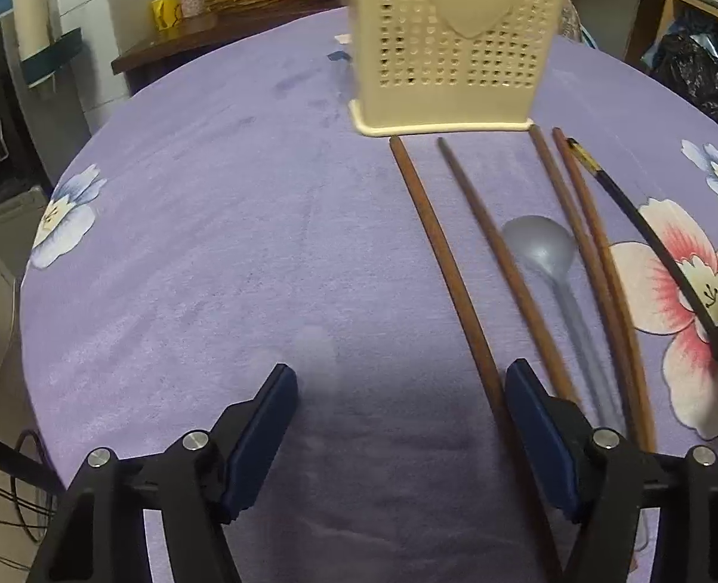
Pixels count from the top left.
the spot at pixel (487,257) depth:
0.16m
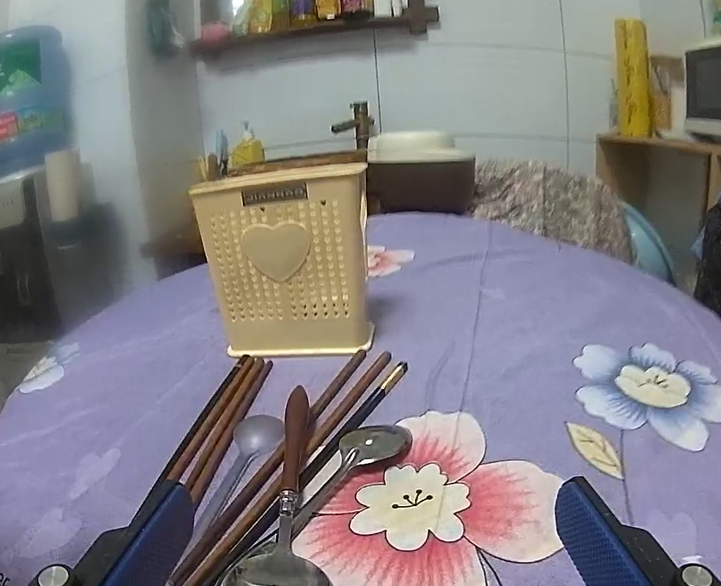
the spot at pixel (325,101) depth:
1.33m
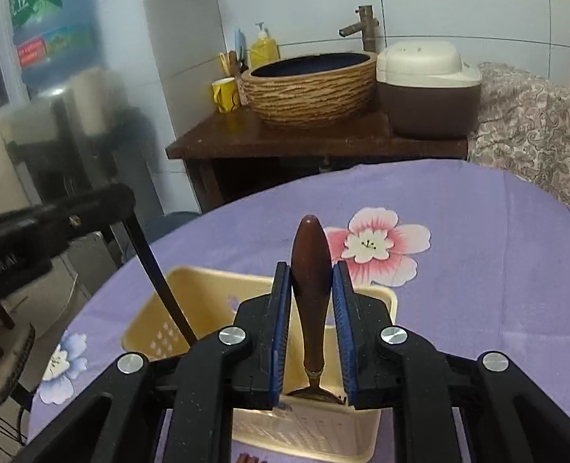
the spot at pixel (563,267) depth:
0.30m
